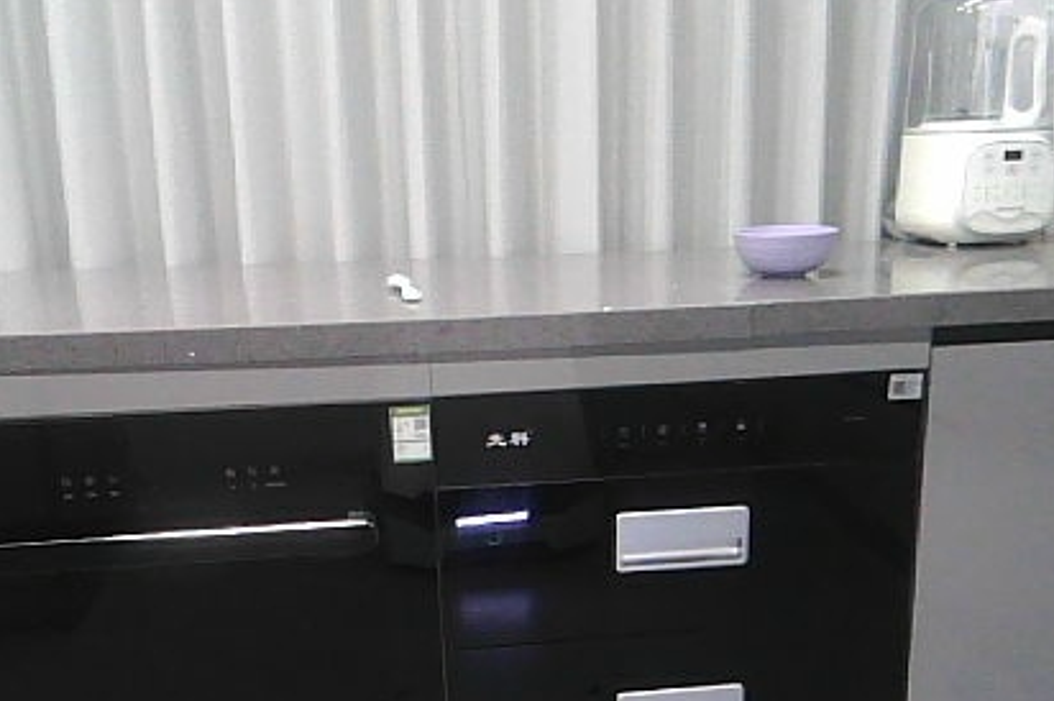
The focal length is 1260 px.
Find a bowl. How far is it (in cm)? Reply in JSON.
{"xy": [776, 249], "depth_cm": 157.1}
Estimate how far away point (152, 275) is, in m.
1.79
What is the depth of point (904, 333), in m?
1.46
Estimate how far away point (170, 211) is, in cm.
191.4
